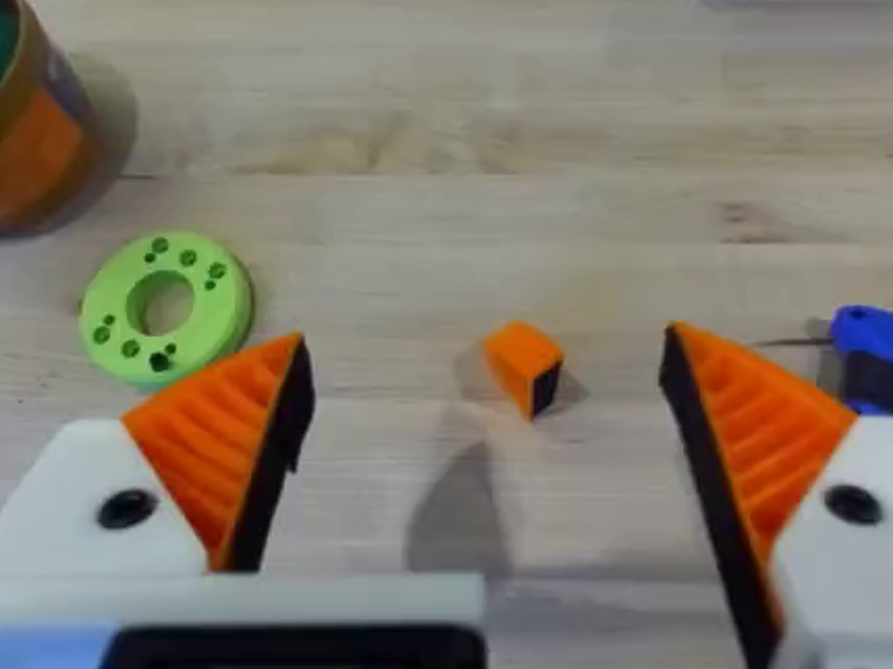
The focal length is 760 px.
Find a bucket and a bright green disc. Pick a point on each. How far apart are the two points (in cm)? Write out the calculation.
Bucket: at (11, 150), depth ≈ 40.7 cm
Bright green disc: at (160, 306), depth ≈ 43.1 cm
Offset in the image plane ≈ 11.0 cm
Depth offset = 43.1 − 40.7 = 2.4 cm
Straight-line distance = √(offset in the image plane² + depth offset²) = √(11.0² + 2.4²) = 11.3 cm
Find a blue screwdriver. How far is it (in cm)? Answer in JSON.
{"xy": [883, 356], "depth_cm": 37.7}
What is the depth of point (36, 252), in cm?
45.1
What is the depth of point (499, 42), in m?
0.494
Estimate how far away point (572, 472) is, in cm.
39.5
